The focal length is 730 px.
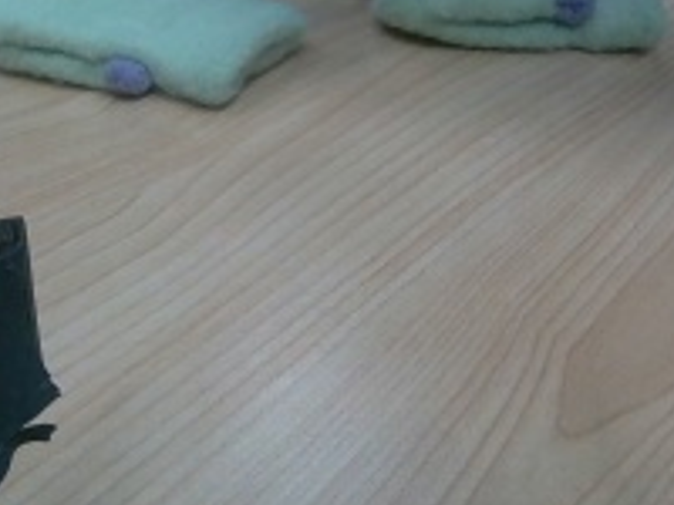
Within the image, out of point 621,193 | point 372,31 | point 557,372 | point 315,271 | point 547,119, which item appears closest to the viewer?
point 557,372

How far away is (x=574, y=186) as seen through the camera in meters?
0.219

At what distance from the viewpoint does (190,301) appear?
17.8cm

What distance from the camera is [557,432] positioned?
0.501 ft

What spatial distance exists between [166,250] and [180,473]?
67 mm

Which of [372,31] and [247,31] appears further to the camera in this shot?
[372,31]

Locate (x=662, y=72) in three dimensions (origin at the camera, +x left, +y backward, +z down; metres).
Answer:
(-0.124, -0.278, -0.069)

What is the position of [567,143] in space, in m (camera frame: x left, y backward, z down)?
(-0.075, -0.238, -0.036)

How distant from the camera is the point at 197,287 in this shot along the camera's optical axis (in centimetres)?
18.2

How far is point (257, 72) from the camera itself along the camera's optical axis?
0.262 metres

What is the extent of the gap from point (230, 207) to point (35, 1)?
121mm

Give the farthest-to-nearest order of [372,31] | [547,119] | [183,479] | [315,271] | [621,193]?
[372,31] > [547,119] > [621,193] > [315,271] > [183,479]

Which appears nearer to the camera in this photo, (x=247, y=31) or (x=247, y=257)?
(x=247, y=257)

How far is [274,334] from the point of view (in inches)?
6.71

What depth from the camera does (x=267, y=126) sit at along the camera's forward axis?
0.789 ft

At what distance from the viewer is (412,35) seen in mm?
296

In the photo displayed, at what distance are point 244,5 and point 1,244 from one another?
0.682 feet

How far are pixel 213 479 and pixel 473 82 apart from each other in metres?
0.181

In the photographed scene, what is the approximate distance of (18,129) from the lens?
23.4 cm

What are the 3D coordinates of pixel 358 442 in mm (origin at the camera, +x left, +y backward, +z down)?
(-4, -149, 38)

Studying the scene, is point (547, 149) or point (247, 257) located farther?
point (547, 149)

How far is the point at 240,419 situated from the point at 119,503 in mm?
29

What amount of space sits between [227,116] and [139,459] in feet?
0.436
